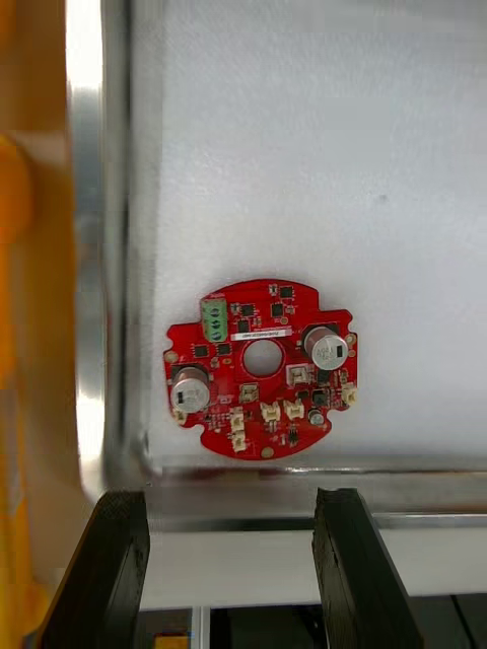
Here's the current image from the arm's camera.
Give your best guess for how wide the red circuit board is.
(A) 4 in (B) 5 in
(A)
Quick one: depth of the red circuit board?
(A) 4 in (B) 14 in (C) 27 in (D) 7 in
(D)
